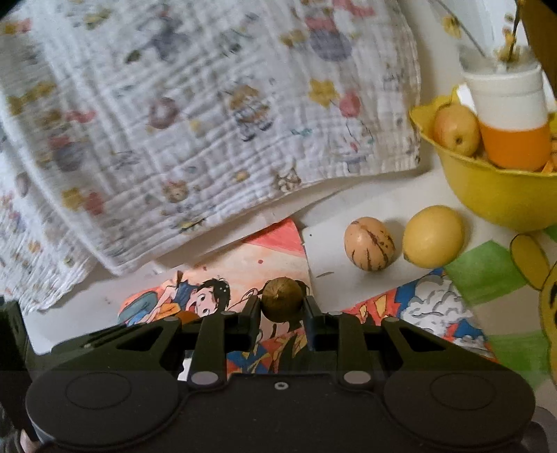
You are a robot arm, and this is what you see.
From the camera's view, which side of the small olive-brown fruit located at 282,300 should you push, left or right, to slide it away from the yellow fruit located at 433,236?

right

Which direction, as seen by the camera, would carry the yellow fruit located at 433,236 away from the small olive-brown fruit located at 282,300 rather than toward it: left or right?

right

